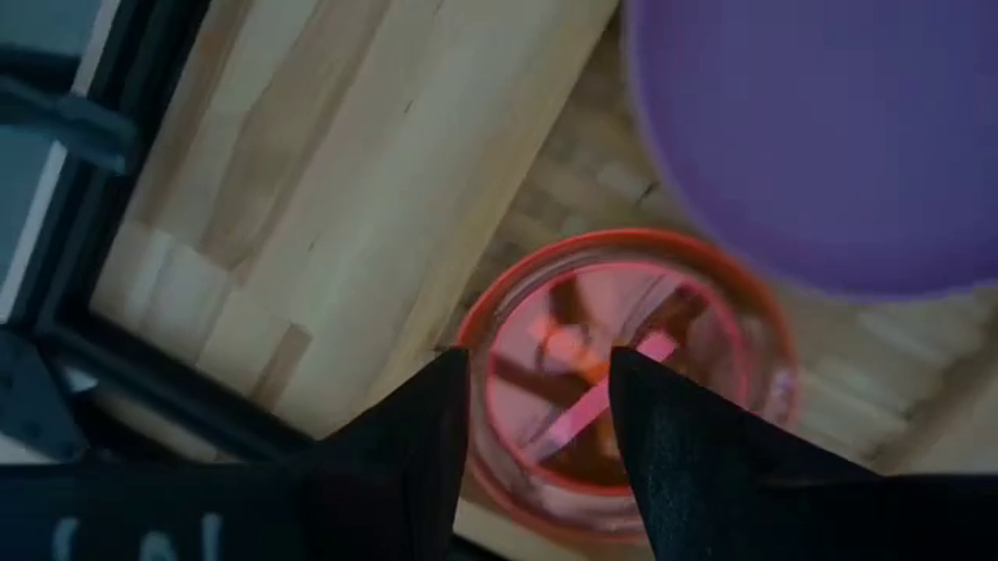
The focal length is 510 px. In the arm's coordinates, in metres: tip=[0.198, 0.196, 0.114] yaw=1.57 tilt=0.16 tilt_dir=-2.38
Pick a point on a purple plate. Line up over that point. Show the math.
Purple plate: at (819, 100)
Where the gripper would land: (556, 269)
Offset right in the image: about 0.098 m
Offset up in the image: about 0.068 m
Image right, in the arm's axes = (cos(yaw), sin(yaw)) = (cos(1.57), sin(1.57)) = (0.001, 1.000)
Image up, in the arm's axes = (-sin(yaw), cos(yaw)) = (-1.000, 0.001)
Move = offset right * image right + offset up * image up = 0.098 * (0.001, 1.000) + 0.068 * (-1.000, 0.001) = (-0.068, 0.098) m
Goal = tip + move = (0.198, 0.196) + (-0.068, 0.098) = (0.130, 0.294) m
Distance to move = sqrt((-0.068)^2 + 0.098^2) = 0.119 m
Lined up to begin with (within 0.02 m)? 0.119 >= 0.02, so no
